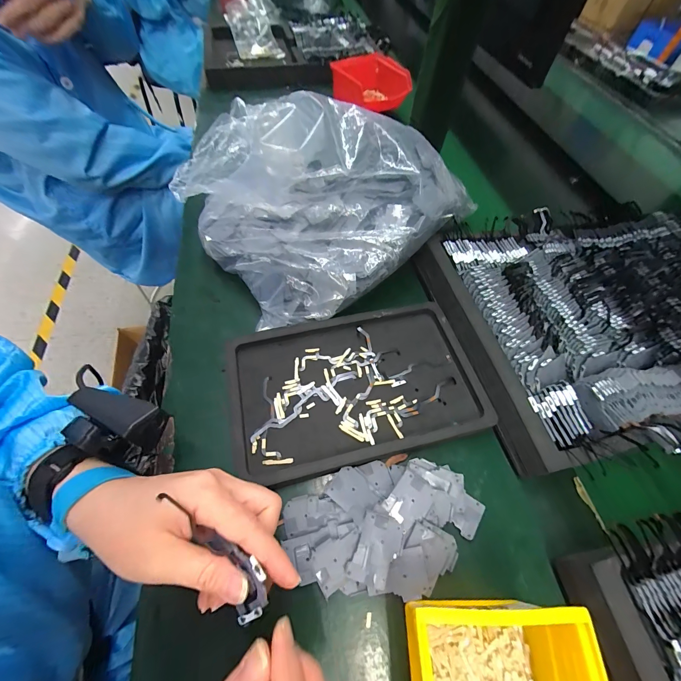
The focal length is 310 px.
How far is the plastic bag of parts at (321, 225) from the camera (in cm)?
39.9
